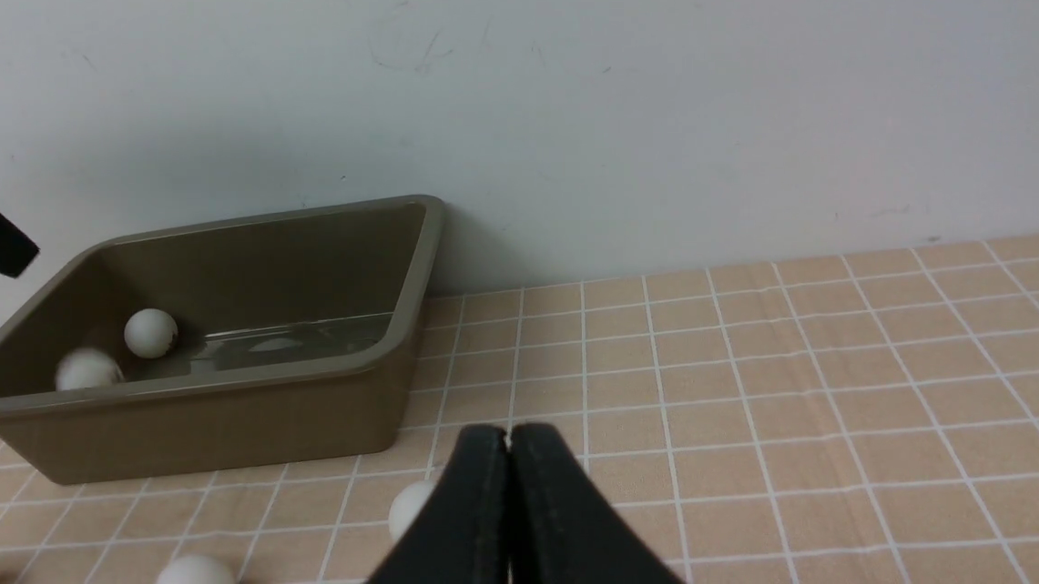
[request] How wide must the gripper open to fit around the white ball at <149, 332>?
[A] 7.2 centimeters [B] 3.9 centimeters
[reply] B
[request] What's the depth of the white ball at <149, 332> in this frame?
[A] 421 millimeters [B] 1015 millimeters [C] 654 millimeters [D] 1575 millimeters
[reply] C
